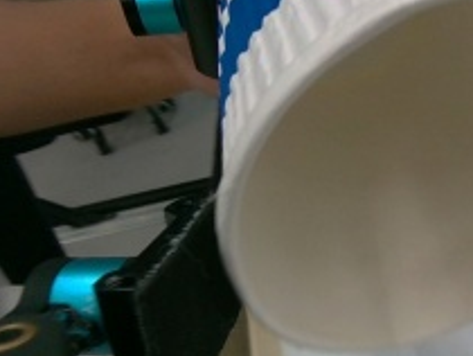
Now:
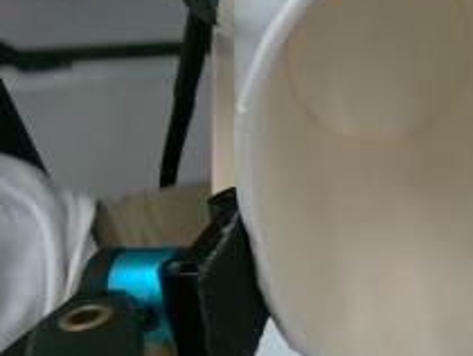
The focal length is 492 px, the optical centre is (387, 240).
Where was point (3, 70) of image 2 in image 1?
[57, 228]
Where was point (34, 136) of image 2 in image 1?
hidden
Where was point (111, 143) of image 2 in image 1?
hidden
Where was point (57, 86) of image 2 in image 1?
[104, 235]
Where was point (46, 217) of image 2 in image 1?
hidden
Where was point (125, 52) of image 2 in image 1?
[162, 195]
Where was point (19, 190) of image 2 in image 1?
hidden
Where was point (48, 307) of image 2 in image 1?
out of view
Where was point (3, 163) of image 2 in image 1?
hidden
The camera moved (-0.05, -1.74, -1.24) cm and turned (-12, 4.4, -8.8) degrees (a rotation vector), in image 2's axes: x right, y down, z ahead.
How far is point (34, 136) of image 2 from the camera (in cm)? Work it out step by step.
Match in image 1: hidden, so can't triangulate
Estimated depth ~ 119.0 cm
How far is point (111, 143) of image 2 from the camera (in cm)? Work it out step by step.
Match in image 1: hidden, so can't triangulate
Estimated depth ~ 118.6 cm
